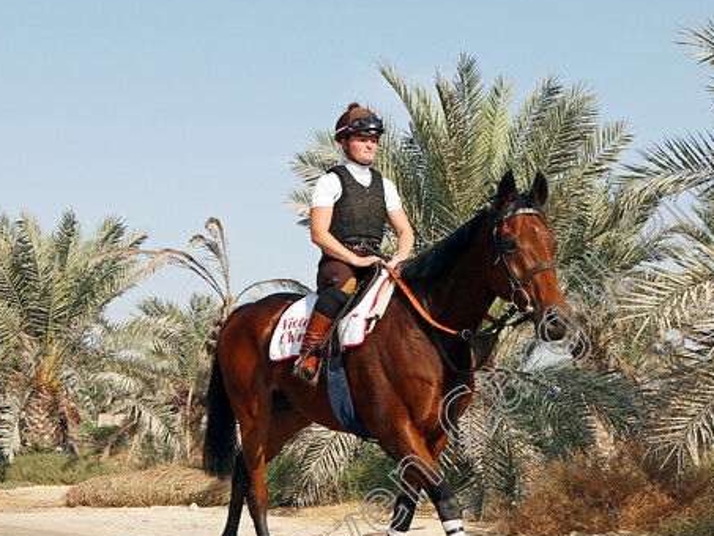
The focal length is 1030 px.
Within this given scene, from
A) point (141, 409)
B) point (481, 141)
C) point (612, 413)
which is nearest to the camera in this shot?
point (612, 413)

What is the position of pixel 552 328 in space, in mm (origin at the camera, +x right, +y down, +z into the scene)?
(1013, 315, 5251)

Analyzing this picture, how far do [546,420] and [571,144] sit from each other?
4.16 meters

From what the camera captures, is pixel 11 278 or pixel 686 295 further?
pixel 11 278

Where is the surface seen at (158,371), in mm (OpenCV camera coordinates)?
(-5060, 2651, 27091)

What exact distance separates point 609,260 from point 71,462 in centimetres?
1351

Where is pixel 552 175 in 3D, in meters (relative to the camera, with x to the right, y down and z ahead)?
(2.67, -1.26, 13.83)

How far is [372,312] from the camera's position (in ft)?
22.2

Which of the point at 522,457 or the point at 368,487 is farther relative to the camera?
the point at 368,487

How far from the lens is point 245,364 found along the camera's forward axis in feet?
28.1

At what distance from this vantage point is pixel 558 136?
13795mm

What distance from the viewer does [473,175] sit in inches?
547

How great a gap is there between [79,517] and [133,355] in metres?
8.79

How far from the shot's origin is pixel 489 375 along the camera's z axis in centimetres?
1223

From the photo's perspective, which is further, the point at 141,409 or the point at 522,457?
the point at 141,409

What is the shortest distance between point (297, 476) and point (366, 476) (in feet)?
3.42

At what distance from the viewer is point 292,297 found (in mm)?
8651

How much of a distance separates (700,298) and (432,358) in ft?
11.9

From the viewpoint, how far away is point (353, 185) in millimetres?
7317

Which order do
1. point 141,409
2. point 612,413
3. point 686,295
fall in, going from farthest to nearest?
point 141,409 > point 612,413 > point 686,295

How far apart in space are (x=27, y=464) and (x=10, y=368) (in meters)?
2.37

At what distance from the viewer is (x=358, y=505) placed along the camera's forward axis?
48.9 feet

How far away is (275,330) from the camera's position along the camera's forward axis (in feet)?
26.4
